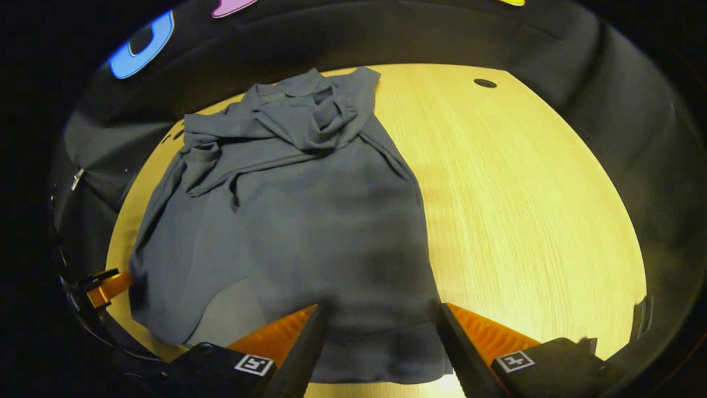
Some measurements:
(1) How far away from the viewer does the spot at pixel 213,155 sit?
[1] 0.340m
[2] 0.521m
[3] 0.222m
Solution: 1
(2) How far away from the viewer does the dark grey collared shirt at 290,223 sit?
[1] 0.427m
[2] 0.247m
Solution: 2
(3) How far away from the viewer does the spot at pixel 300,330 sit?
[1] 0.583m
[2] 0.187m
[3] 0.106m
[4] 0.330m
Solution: 3
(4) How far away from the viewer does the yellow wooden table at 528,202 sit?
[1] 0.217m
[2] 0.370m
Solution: 1
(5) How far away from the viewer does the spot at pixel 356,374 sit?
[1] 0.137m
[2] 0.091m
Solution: 1
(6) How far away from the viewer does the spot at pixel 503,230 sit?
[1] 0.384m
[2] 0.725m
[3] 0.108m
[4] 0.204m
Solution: 4
